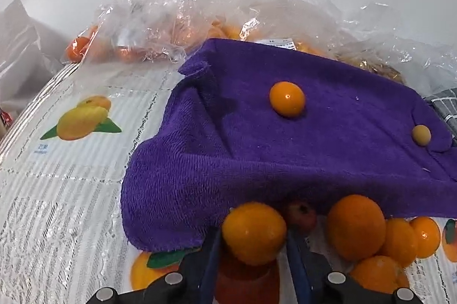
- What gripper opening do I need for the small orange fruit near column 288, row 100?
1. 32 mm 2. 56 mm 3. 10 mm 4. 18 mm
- 1
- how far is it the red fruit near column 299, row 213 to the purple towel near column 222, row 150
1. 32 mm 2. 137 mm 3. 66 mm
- 3
